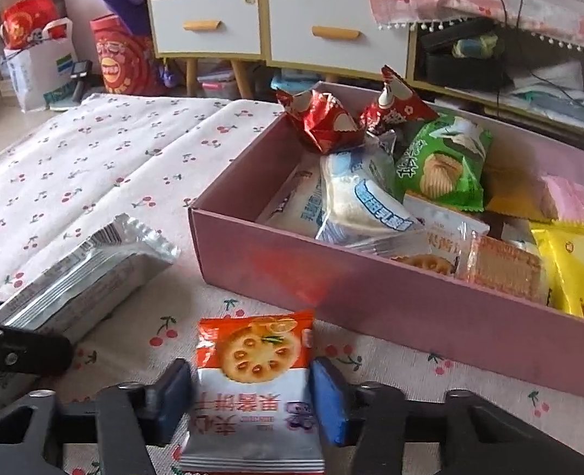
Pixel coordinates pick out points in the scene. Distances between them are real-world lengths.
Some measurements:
Query: how far away is pixel (337,262) from pixel (572,309)
Result: 11.4cm
Query: Which is further off, pixel (337,262) or pixel (50,184)?
Result: pixel (50,184)
Query: Calculate the distance from pixel (50,184) to pixel (157,116).
Result: 14.0cm
Query: What's the spatial distance between pixel (503,81) and pixel (20,356)?
Result: 103.1cm
Query: Find the distance between pixel (503,81) and the camera.
Result: 83.5cm
Query: Does pixel (157,116) lie beyond 20cm of the camera? Write 1 for yes and 0 for no.
Result: 1
Query: Order pixel (20,356) and pixel (572,309) by distance to the camera: which is closest?
Result: pixel (20,356)
Query: Is pixel (323,172) less than 30cm from the camera? Write 1 for yes and 0 for no.
Result: 1
